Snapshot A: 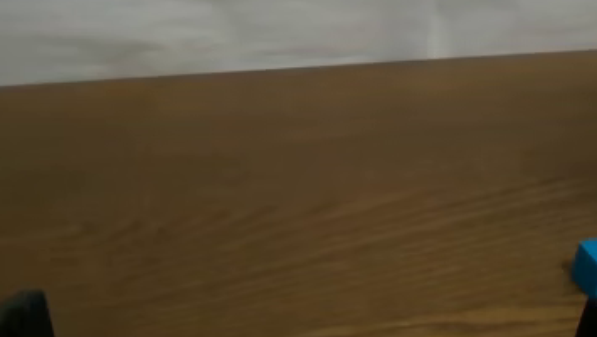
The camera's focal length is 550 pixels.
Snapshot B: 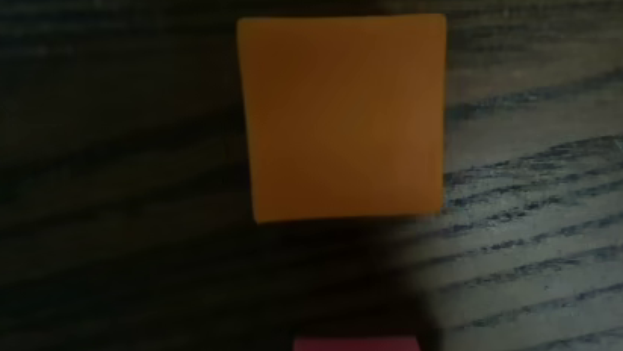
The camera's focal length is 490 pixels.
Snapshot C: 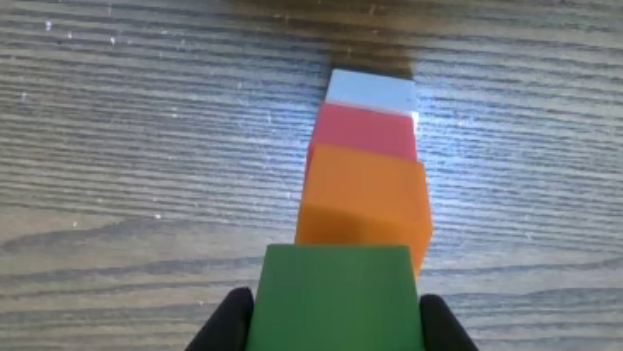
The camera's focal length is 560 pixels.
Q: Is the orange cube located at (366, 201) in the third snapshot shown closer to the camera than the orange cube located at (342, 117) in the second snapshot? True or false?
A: False.
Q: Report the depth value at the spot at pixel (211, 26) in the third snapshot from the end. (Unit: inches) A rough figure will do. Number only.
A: 24
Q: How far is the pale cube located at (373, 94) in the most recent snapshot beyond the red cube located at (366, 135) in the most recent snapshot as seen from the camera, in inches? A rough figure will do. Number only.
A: 1
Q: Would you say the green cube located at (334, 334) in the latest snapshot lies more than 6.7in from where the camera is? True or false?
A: False.
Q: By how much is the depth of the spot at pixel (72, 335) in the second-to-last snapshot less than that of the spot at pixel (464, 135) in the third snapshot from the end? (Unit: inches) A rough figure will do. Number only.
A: 16
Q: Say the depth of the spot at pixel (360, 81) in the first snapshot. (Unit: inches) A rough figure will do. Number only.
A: 25
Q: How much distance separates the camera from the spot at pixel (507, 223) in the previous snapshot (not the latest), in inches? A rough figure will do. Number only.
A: 4
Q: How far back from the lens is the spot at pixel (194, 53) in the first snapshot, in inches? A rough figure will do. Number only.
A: 25
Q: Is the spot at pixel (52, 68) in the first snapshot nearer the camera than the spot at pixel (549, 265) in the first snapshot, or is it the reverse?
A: spot at pixel (549, 265) in the first snapshot
